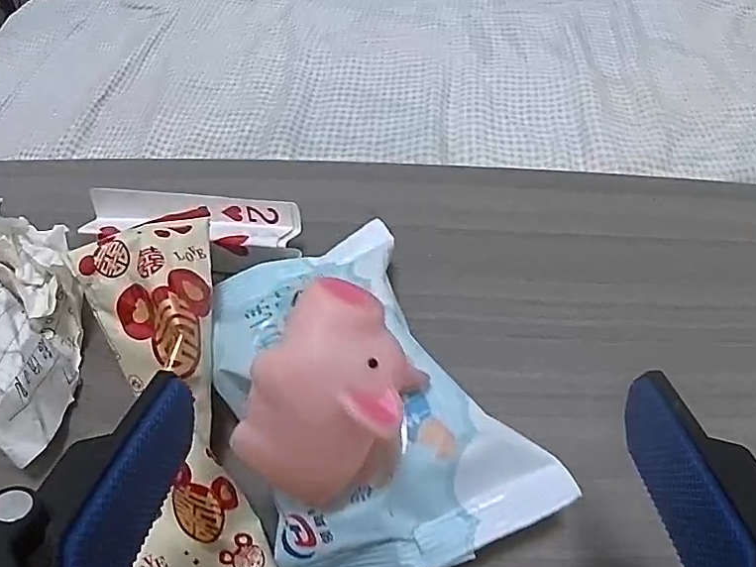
Who's closer to the camera, the blue wipes pack or the pink toy pig at (323, 416)?
The pink toy pig.

Does the pink toy pig at (323, 416) have a width larger than 2 inches? (Y/N)
N.

